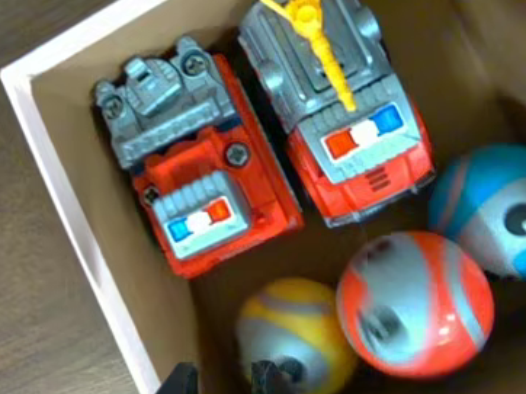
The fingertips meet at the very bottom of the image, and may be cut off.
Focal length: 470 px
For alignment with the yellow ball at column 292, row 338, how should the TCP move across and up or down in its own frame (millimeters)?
You'd move 27 millimeters to the right and 63 millimeters down.

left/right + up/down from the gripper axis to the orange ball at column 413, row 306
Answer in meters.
To line the gripper up with the orange ball at column 413, row 306 in its own frame, it should move 0.070 meters to the right and 0.037 meters down.

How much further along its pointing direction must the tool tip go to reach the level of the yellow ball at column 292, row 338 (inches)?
Approx. 3.5 inches.

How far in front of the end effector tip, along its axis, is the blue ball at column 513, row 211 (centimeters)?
About 10.1 centimeters.

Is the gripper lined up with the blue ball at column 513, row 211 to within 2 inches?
No

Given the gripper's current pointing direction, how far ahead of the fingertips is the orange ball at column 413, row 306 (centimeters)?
7.7 centimeters.

